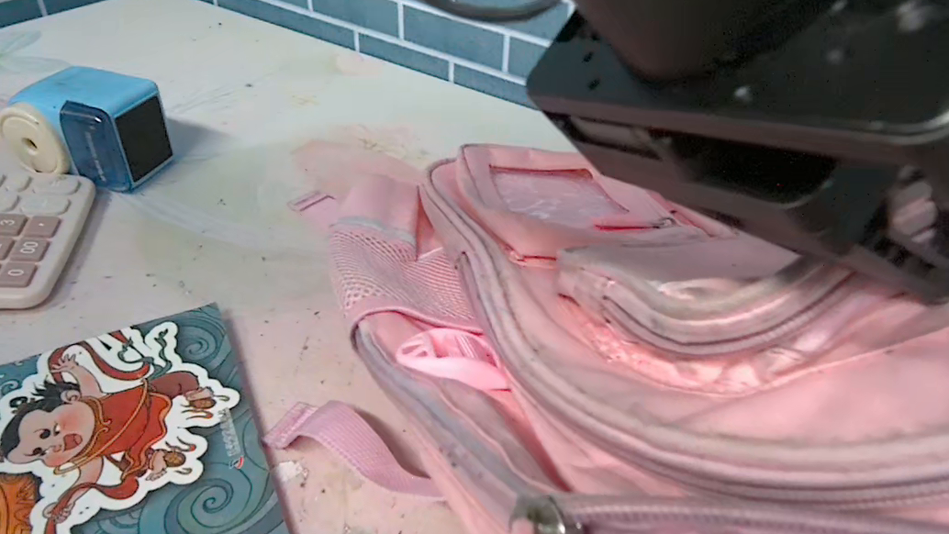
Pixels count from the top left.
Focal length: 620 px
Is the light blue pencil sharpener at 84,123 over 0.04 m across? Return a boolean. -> True
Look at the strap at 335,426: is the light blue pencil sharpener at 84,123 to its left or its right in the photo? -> Left.
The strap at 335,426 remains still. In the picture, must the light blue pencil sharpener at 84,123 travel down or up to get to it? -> Down.
